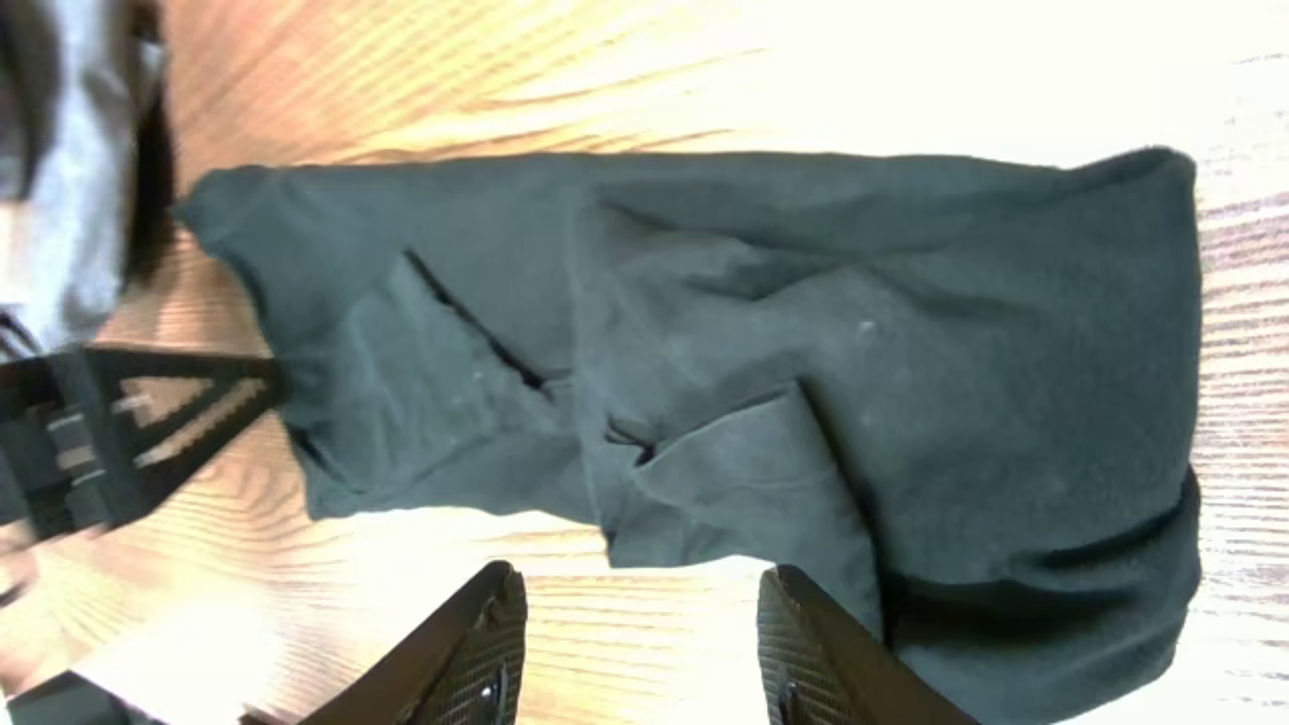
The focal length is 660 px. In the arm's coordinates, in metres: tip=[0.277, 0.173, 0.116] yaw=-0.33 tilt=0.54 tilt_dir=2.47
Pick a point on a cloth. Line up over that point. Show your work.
Cloth: at (826, 363)
Spot straight below the gripper: (821, 405)
Error right in the picture ≈ 0.000 m
Error up in the picture ≈ 0.012 m
Picture right, in the arm's axes = (cos(yaw), sin(yaw)) = (cos(-0.33), sin(-0.33)) = (0.946, -0.324)
Picture up, in the arm's axes = (-sin(yaw), cos(yaw)) = (0.324, 0.946)
Move = error right × picture right + error up × picture up = 0.000 × (0.946, -0.324) + 0.012 × (0.324, 0.946) = (0.004, 0.011) m
Goal = tip + move = (0.277, 0.173) + (0.004, 0.011) = (0.281, 0.184) m
Distance to move = √(0.004² + 0.011²) = 0.012 m
Lined up already (within 0.02 m)? 0.012 < 0.02, so yes
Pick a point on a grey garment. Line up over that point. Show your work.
Grey garment: at (83, 69)
Spot straight below the gripper: (821, 405)
Error right in the picture ≈ -0.384 m
Error up in the picture ≈ 0.117 m
Picture right, in the arm's axes = (cos(yaw), sin(yaw)) = (cos(-0.33), sin(-0.33)) = (0.946, -0.324)
Picture up, in the arm's axes = (-sin(yaw), cos(yaw)) = (0.324, 0.946)
Move = error right × picture right + error up × picture up = -0.384 × (0.946, -0.324) + 0.117 × (0.324, 0.946) = (-0.325, 0.235) m
Goal = tip + move = (0.277, 0.173) + (-0.325, 0.235) = (-0.048, 0.408) m
Distance to move = √((-0.325)² + 0.235²) = 0.401 m
Lined up already (within 0.02 m)? 0.401 ≥ 0.02, so no
